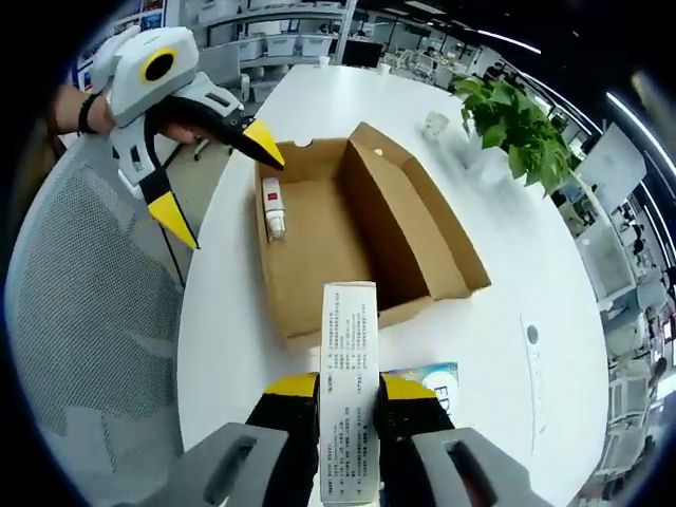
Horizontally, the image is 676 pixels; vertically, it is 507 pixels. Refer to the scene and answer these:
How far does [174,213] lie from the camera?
0.123m

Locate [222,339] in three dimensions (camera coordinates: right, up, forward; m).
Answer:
(-0.158, -0.084, 0.237)

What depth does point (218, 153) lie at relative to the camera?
1.518m

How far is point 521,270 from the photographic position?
38.9 cm

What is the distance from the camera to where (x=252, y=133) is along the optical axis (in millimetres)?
158

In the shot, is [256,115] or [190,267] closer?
[190,267]

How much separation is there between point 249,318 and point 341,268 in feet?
0.459

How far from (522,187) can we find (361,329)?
867 millimetres

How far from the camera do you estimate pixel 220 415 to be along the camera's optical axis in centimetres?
19.3

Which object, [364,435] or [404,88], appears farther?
[404,88]

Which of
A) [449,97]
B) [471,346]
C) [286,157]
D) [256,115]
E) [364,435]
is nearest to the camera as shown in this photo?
[364,435]

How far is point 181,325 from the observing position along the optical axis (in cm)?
23.1

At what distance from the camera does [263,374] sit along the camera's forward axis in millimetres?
230

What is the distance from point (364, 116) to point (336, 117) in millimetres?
97

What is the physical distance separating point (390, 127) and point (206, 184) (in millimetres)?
1479

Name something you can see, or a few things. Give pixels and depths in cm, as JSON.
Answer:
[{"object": "shoe box", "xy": [316, 264], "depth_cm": 30.4}, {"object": "blue pack", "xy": [428, 378], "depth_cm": 20.4}]

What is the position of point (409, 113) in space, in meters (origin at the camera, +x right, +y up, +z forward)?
(0.222, 0.591, 0.658)

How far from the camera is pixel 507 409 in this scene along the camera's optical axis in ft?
0.816
